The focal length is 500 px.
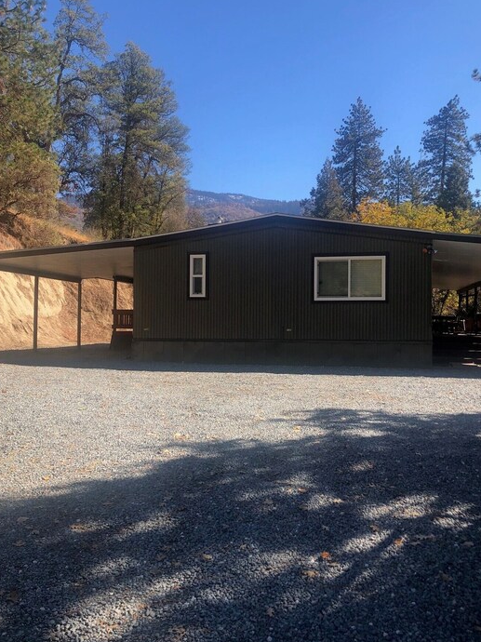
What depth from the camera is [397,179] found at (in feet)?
169

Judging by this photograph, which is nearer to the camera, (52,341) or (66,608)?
(66,608)

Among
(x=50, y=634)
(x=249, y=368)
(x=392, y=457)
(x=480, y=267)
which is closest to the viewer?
(x=50, y=634)

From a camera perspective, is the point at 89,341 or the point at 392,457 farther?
the point at 89,341

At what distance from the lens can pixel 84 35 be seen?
95.9 ft

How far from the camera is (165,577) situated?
2.38 metres

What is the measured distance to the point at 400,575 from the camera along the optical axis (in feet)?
7.89

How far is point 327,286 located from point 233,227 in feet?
8.98

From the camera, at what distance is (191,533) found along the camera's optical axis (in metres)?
2.83

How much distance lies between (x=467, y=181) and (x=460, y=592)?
47958 millimetres

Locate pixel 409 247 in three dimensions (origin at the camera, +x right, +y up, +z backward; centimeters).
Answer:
(393, 172, -1163)

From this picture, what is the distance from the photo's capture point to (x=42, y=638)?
196 cm

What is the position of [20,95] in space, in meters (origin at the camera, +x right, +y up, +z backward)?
(-8.61, 8.81, -19.58)

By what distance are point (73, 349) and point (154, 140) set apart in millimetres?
19198

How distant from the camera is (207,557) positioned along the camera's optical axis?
8.42 ft

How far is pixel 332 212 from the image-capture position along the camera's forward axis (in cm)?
4597

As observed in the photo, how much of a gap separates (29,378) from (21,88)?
15.3 meters

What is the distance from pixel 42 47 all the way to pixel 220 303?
598 inches

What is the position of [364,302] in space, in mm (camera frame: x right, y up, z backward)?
(2930, 429, -11863)

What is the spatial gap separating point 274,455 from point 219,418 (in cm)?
164

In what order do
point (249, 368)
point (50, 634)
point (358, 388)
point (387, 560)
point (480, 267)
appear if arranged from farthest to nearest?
point (480, 267), point (249, 368), point (358, 388), point (387, 560), point (50, 634)

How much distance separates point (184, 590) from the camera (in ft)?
7.49

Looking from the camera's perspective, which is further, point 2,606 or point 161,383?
point 161,383
